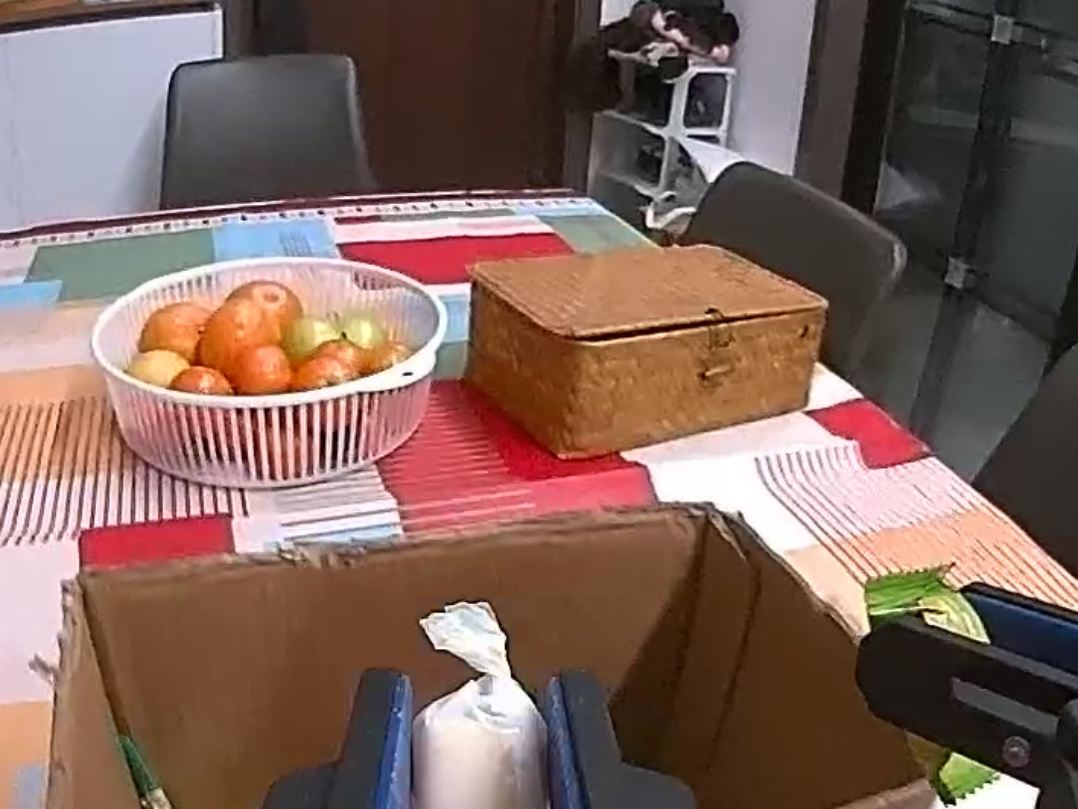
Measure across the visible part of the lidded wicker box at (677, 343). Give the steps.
Real size: about 29.2 cm
Opposite edges: (467, 368), (831, 325)
Size in the image = sqrt((831 - 467)^2 + (368 - 325)^2) = 367 px
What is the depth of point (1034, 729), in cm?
11.8
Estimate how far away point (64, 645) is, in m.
0.254
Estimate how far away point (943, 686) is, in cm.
13.7
